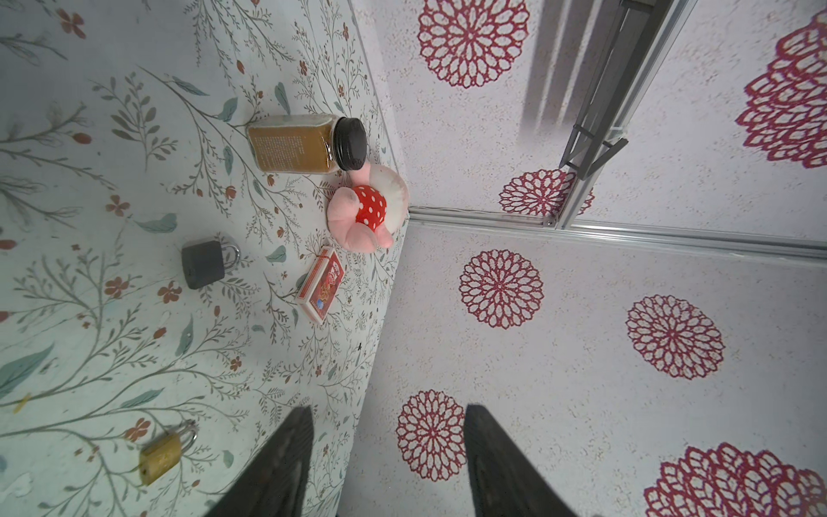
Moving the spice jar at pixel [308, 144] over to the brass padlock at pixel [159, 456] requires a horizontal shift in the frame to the left.
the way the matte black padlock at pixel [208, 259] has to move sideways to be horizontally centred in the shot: right.
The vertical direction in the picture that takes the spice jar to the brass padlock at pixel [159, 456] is down.
